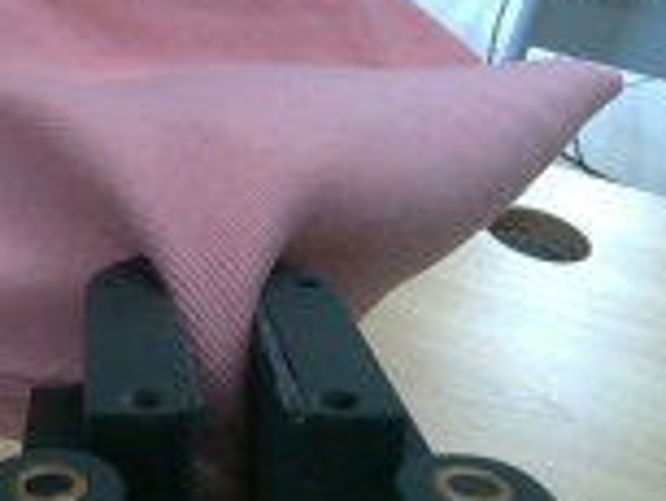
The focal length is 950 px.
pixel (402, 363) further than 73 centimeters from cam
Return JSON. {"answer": false}
